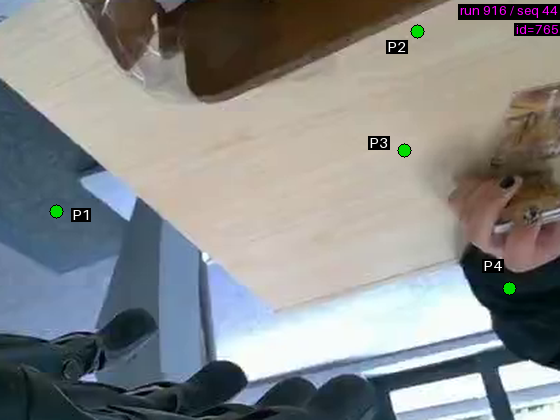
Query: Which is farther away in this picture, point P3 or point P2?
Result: Between point P3 and point P2, the one lying at greater depth is point P3.
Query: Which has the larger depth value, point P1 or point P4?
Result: Between point P1 and point P4, the more distant from the lens is point P1.
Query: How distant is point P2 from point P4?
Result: The vector from point P4 to point P2 has a length of 30.7 cm.
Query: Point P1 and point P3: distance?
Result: The direct distance between point P1 and point P3 works out to 144.6 cm.
